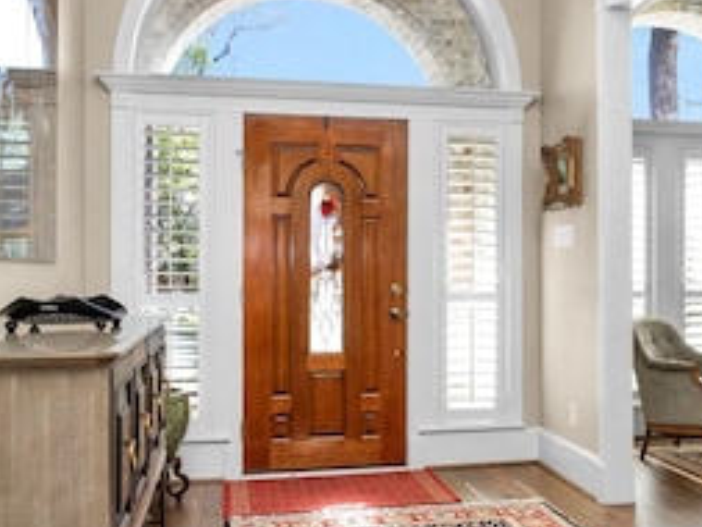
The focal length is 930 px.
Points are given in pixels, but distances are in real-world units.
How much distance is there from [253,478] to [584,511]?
199 centimetres

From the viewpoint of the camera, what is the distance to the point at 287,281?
5.59 m

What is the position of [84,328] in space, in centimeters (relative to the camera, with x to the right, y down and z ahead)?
(-82, 21, 307)

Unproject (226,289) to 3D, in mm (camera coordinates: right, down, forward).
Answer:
(-694, 158, 5495)

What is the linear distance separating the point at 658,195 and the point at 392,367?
8.74ft

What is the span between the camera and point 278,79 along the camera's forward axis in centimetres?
552

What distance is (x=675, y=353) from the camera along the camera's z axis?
19.8 feet

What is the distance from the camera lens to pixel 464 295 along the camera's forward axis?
567 cm

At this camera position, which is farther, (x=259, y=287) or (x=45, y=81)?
(x=259, y=287)

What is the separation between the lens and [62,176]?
4667mm

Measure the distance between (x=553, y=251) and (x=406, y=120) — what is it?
119 centimetres

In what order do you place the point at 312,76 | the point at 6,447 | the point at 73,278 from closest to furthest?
the point at 6,447, the point at 73,278, the point at 312,76

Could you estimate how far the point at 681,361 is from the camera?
5.73 m

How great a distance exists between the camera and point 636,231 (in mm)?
6842

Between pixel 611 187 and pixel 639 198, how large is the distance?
2.32 m

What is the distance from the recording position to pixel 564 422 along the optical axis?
5231mm

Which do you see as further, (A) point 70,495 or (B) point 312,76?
(B) point 312,76

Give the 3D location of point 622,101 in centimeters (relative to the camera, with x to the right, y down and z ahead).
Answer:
(144, -85, 475)

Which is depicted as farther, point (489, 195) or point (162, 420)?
point (489, 195)

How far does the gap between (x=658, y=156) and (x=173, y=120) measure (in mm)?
3594

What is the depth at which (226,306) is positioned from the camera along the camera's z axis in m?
5.50

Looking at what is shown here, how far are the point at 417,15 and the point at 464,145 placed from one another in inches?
37.1

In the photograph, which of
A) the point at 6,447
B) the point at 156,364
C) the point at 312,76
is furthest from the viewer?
the point at 312,76
